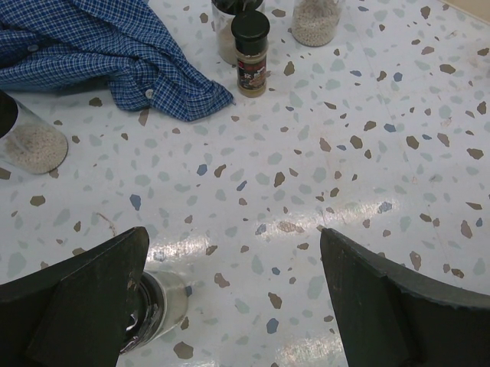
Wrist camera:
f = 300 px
In the photo, the cloth at (60,43) is found to the left of the gripper.
The axial distance from the jaws to the cloth at (60,43) is 31.1 cm.
The jar at (33,145) lies roughly 31.3 cm from the fingertips.
